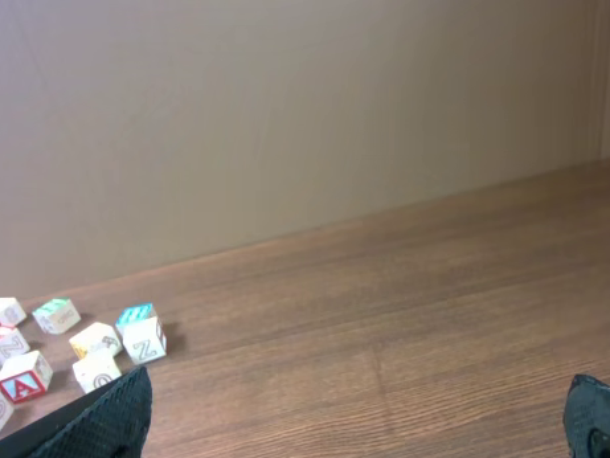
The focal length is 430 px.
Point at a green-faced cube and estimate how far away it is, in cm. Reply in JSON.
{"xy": [54, 315], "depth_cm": 49.0}
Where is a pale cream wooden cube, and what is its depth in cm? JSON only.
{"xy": [95, 371], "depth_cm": 37.8}
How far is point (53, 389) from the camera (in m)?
0.405
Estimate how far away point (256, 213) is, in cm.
61.6
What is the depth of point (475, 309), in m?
0.407
